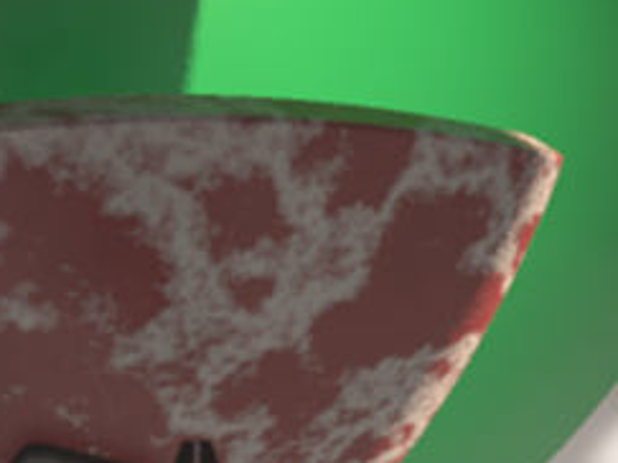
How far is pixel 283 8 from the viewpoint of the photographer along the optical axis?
81.9 centimetres

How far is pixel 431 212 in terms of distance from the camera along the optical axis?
18.0cm

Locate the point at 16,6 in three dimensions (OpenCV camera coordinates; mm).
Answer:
(-467, -415, 599)

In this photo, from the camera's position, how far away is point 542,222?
154.9 cm

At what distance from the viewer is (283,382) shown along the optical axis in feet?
0.654

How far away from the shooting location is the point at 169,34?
75.2 cm

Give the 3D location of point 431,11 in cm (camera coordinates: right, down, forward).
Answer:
(30.4, -50.4, 95.0)

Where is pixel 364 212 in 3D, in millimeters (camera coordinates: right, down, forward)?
(21, -7, 165)

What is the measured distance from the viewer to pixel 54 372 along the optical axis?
0.144 m

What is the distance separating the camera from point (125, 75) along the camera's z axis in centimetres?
75.4

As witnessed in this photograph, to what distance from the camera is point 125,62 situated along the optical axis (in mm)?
742

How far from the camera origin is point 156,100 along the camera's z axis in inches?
5.19
